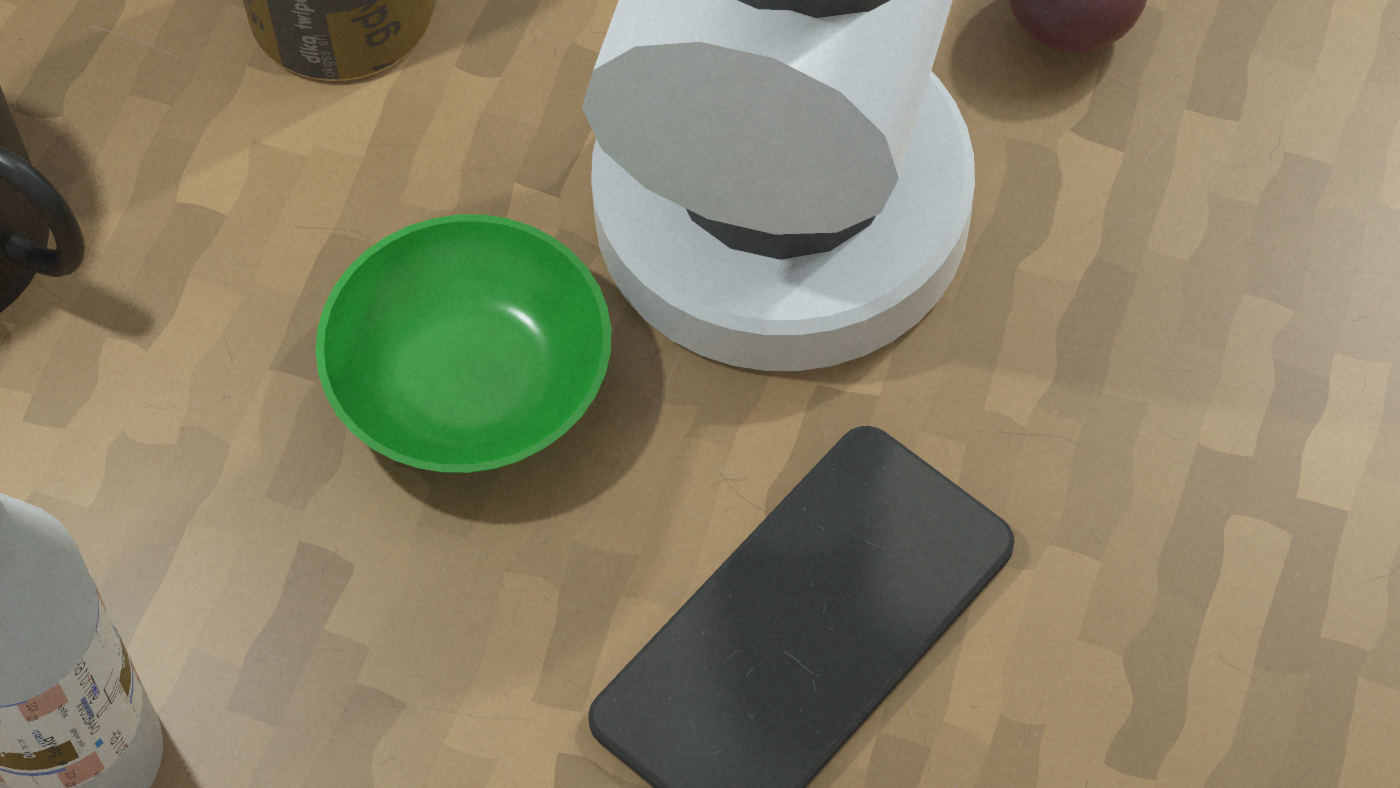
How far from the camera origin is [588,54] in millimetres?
1158

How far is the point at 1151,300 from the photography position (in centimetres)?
110.1

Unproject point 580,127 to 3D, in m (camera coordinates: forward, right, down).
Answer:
(1.142, -0.046, -0.103)

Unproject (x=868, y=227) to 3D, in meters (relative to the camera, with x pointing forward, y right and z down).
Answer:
(1.077, 0.062, -0.061)

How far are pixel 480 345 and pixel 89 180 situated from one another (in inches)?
6.75

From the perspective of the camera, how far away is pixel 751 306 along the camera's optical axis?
1.06m

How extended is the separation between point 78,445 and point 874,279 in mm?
297

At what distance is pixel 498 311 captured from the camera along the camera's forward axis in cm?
109.9

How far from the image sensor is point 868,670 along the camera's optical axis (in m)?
1.02

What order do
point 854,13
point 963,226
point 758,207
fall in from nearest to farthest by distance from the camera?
point 854,13, point 758,207, point 963,226

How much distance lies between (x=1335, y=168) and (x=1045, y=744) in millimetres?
265

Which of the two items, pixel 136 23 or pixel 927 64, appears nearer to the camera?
pixel 927 64

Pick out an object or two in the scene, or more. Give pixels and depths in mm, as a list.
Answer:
- phone (804, 624): 1032 mm

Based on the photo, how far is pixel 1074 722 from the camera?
1.02 m

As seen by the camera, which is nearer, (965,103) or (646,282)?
(646,282)

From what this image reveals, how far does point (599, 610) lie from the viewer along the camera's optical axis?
104.5cm

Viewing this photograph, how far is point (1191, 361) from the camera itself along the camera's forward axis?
42.86 inches

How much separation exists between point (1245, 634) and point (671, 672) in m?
0.20
